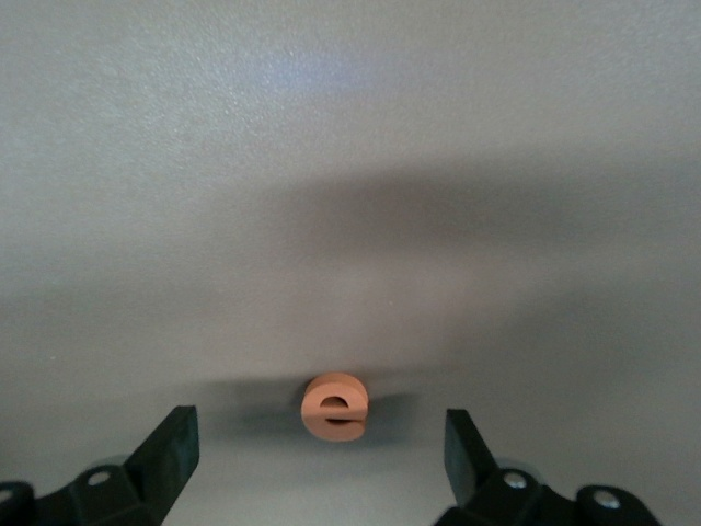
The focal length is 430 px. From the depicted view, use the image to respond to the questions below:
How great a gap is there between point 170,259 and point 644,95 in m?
0.172

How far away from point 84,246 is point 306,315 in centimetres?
8.6

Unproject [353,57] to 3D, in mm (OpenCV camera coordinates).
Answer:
(0, -67, 137)

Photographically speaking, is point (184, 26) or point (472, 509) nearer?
point (472, 509)

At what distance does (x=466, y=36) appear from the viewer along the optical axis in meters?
0.135

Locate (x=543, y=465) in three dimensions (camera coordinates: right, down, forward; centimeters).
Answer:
(7.9, 8.3, 17.3)

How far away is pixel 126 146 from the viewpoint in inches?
5.76

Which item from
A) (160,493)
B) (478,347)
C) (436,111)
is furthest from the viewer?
(478,347)

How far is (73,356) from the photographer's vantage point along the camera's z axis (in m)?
0.167

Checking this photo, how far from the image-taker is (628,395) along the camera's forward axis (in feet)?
0.539

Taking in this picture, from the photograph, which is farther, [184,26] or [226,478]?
[226,478]

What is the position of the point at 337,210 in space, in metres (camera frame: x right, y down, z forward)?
(-0.005, -0.019, 0.150)

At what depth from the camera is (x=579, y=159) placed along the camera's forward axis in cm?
14.3

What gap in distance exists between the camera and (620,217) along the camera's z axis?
147 mm

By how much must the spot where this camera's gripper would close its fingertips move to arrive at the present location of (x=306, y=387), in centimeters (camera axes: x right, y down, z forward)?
(-0.8, -1.1, 0.3)

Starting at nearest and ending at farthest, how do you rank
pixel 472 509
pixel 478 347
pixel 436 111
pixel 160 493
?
pixel 472 509
pixel 160 493
pixel 436 111
pixel 478 347

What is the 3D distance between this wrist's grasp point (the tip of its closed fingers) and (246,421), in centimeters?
3.4

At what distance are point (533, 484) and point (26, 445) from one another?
0.198 m

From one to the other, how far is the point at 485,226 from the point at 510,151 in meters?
0.026

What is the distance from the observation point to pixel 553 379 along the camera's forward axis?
6.43 inches

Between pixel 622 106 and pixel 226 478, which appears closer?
pixel 622 106

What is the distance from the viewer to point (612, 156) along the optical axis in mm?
142

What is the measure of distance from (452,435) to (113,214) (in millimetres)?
141

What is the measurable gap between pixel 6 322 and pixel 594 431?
0.777ft

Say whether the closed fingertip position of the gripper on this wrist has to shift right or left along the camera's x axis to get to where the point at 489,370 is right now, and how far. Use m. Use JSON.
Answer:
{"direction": "right", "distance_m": 0.063}

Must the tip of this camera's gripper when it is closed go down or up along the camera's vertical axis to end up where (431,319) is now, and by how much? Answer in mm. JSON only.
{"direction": "up", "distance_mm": 39}

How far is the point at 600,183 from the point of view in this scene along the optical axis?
0.475ft
